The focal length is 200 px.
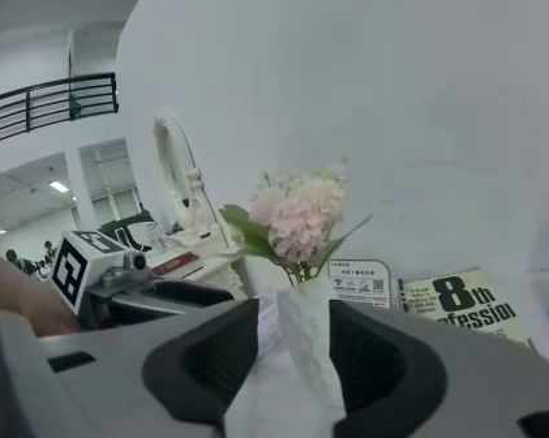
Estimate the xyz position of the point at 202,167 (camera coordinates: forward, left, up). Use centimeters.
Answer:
(92.7, 35.7, 25.0)

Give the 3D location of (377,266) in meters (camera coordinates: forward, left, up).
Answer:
(0.310, -0.177, -0.085)

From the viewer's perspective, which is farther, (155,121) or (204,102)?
(155,121)

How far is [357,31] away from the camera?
0.28 metres

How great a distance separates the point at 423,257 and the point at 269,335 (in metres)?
0.36

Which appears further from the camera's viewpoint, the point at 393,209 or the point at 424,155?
the point at 393,209

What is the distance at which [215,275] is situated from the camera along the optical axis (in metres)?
0.85

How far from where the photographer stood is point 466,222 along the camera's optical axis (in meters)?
0.28

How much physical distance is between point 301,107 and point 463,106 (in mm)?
359

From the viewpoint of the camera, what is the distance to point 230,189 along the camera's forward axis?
812 millimetres

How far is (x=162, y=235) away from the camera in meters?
1.32

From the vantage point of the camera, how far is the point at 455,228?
11.76 inches

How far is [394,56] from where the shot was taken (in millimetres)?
262

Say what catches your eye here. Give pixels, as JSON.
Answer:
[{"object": "flowers", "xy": [297, 213]}]

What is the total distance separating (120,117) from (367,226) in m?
3.99

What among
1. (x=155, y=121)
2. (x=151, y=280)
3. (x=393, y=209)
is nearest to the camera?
(x=151, y=280)

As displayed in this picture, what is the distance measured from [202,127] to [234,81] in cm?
30.2

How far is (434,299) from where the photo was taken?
0.26 meters
